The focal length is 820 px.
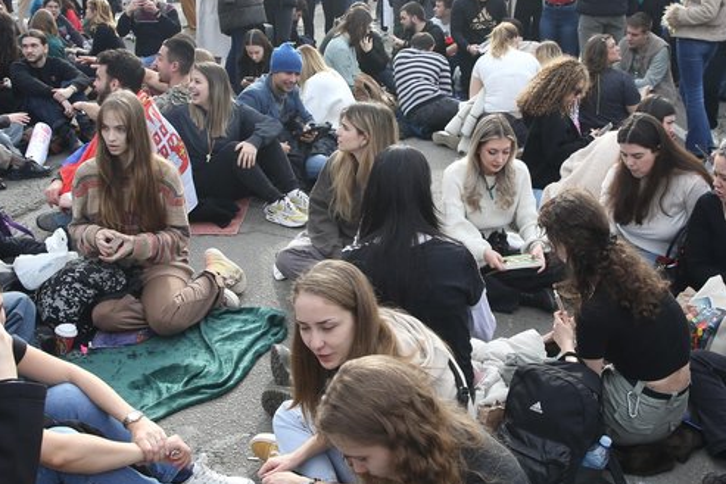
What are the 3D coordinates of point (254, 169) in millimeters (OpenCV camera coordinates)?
(-868, -579, 6533)

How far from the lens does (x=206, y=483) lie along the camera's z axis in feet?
10.8

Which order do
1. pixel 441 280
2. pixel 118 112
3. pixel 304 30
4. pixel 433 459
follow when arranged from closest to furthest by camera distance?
1. pixel 433 459
2. pixel 441 280
3. pixel 118 112
4. pixel 304 30

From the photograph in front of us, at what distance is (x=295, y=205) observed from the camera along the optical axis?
21.6ft

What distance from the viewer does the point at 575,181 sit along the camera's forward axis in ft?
18.3

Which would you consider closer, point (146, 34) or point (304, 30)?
point (146, 34)

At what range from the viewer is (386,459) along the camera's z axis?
2.11 m

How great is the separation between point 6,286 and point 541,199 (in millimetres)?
3675

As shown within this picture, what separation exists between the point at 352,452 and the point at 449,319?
141 cm

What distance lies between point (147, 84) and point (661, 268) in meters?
4.87

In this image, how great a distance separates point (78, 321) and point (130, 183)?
80cm

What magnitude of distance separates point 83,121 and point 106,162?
368 cm

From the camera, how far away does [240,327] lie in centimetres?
484

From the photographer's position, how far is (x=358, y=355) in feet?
9.46

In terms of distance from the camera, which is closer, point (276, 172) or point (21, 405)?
point (21, 405)

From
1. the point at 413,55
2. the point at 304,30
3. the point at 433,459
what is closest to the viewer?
the point at 433,459

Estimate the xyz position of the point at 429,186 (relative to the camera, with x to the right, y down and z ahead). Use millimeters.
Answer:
(297, -251, 3629)

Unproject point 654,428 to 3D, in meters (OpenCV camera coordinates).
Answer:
(1.25, 0.80, 3.49)

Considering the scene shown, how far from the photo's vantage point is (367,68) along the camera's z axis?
9.19m

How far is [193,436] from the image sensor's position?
12.8 ft

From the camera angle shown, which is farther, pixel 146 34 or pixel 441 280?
pixel 146 34

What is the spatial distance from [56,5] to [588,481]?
355 inches

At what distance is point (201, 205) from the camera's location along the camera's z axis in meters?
6.42
